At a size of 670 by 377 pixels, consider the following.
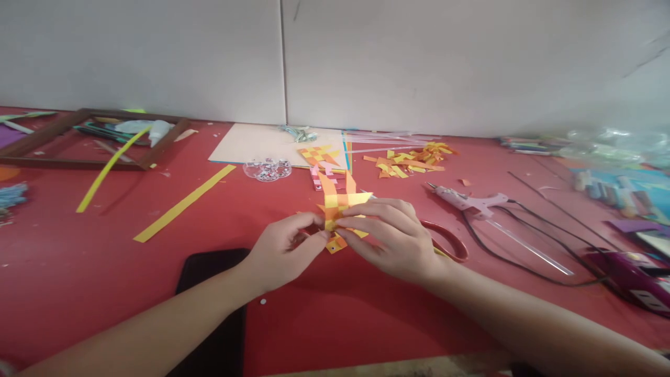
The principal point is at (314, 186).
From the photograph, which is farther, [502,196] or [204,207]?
[502,196]

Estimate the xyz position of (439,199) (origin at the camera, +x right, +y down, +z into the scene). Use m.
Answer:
(0.260, 0.036, 0.342)

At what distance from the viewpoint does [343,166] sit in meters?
0.371

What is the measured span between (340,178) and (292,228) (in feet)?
0.695

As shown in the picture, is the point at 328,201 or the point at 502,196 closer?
the point at 328,201

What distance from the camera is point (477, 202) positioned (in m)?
0.310

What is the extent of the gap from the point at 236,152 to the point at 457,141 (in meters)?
0.646

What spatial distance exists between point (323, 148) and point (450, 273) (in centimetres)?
36.2

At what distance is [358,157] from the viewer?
405 millimetres

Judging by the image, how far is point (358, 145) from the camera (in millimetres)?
446

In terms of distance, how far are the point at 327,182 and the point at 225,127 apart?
39.6 cm

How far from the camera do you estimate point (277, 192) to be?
306mm

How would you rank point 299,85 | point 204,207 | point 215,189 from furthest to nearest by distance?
point 299,85
point 215,189
point 204,207

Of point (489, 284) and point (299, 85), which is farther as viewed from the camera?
point (299, 85)

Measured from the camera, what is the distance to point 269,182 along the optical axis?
1.048 ft

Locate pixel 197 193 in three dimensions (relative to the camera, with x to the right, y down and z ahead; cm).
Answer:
(-20.6, 1.5, 28.9)

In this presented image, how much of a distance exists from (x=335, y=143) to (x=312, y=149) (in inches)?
2.95

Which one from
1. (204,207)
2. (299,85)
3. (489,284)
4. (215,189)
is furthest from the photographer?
(299,85)

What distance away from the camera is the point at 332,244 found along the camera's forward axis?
24.4cm

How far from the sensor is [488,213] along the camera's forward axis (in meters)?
0.295

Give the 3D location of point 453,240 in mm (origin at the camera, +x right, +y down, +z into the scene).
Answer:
(227, 117, 270)

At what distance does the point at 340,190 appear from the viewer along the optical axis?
328 mm

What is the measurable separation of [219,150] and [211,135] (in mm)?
78
